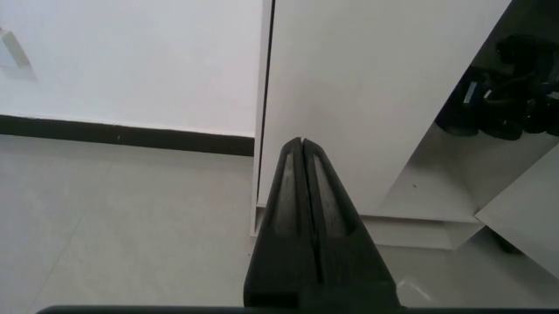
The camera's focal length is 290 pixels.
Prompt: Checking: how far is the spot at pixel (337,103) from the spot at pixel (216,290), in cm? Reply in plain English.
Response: approx 39.5 cm

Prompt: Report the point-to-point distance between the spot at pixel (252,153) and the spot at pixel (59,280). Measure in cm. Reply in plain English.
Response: ~44.2 cm

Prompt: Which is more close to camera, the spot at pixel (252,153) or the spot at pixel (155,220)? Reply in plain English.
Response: The spot at pixel (155,220), by the look of it.

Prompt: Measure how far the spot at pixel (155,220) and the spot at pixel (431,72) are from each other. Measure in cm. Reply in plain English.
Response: ~54.7 cm

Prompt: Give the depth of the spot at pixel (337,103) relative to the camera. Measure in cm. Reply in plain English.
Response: About 33.4 cm.

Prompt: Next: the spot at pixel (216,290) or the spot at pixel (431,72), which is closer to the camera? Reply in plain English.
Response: It looks like the spot at pixel (431,72) is nearer.

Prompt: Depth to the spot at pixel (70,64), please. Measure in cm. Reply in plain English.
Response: That's 55.5 cm.

